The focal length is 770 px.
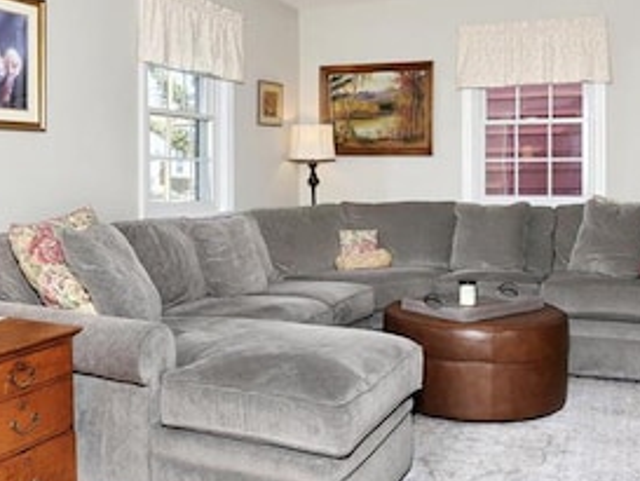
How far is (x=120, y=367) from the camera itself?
2605mm

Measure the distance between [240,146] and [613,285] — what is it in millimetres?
2536

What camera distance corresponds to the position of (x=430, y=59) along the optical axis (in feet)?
18.8

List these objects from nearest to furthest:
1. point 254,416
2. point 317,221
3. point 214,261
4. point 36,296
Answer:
point 254,416 → point 36,296 → point 214,261 → point 317,221

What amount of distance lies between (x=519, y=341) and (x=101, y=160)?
2.25m

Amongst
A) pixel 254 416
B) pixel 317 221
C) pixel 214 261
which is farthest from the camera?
pixel 317 221

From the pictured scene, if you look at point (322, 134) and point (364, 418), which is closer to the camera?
point (364, 418)

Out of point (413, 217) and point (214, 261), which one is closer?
point (214, 261)

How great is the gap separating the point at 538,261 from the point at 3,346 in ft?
11.8

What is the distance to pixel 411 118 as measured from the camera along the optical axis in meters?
5.82

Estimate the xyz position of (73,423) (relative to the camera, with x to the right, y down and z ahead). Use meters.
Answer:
(-0.85, 0.63, 2.71)

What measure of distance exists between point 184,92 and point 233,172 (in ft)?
2.15

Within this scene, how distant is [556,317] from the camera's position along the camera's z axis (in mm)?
3742

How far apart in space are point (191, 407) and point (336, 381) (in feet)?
1.60

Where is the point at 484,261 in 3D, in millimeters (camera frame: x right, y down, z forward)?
(1095, 131, 5141)

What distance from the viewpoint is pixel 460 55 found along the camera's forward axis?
557cm

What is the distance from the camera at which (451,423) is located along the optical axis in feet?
11.8

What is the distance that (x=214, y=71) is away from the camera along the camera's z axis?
4813 mm

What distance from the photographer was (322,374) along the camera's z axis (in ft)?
8.00

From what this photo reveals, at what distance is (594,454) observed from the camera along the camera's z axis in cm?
325

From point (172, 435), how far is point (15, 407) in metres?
0.50

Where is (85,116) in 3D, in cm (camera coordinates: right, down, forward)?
(-118, -63, 380)

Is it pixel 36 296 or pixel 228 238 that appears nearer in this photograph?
pixel 36 296
